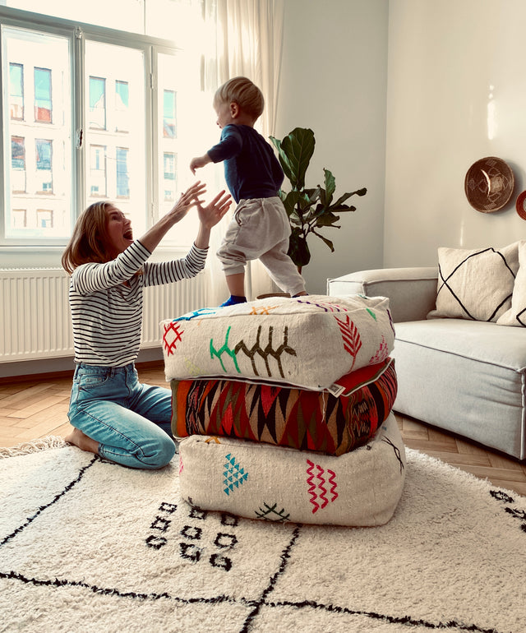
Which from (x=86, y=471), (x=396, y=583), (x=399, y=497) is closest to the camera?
(x=396, y=583)

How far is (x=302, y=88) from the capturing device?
3646mm

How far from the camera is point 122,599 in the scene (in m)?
0.94

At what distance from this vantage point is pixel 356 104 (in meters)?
3.85

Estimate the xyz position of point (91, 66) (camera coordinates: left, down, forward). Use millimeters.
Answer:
(999, -1454, 3125)

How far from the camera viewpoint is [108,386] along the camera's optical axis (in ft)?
5.66

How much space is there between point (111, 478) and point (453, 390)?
3.94 feet

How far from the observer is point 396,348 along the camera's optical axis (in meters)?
2.23

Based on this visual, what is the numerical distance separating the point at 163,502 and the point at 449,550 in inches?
26.6

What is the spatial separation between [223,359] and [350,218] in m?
2.87

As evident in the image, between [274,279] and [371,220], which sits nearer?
[274,279]

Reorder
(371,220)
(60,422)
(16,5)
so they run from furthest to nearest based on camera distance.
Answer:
(371,220), (16,5), (60,422)

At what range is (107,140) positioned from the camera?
3.22 m

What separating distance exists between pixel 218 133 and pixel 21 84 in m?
1.12

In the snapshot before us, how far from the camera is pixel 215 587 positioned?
98cm

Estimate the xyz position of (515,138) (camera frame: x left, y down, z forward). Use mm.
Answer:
(-1404, -988, 2979)

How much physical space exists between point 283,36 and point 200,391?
2993 millimetres

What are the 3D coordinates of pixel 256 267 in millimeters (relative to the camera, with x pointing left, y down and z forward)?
(40, -315, 3453)

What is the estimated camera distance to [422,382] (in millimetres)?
2064

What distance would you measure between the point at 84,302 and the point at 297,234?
165 cm

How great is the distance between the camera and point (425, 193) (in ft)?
11.9

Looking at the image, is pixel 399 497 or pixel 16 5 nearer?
pixel 399 497

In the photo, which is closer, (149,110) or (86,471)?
(86,471)
